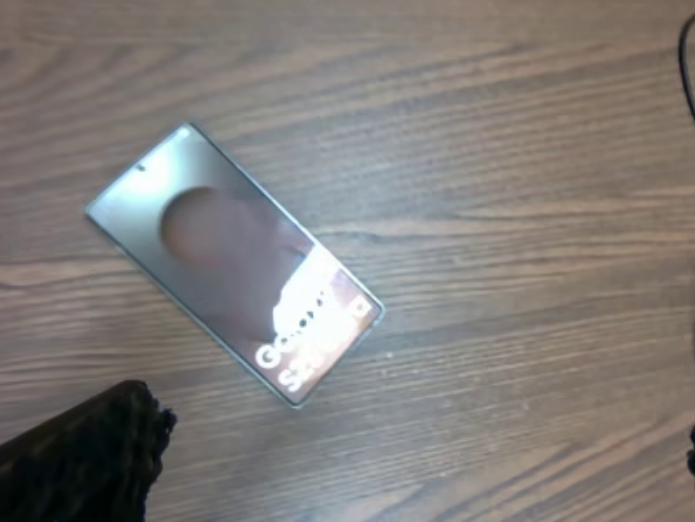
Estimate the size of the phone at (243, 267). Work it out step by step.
Real size ~ 16.1 cm
Edge pixels: (134, 164), (338, 358)
Apparent size = sqrt((338 - 134)**2 + (358 - 164)**2) = 282 px
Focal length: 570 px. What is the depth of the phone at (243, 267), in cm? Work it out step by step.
Distance from the camera = focal length * real size / apparent size = 570 * 16.1 / 282 = 32.5 cm
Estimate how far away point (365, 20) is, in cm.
38.7
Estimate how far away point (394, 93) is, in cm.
38.5
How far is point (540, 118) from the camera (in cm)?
41.6
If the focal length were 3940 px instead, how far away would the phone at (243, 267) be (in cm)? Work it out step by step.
Distance from the camera = focal length * real size / apparent size = 3940 * 16.1 / 282 = 224.9 cm
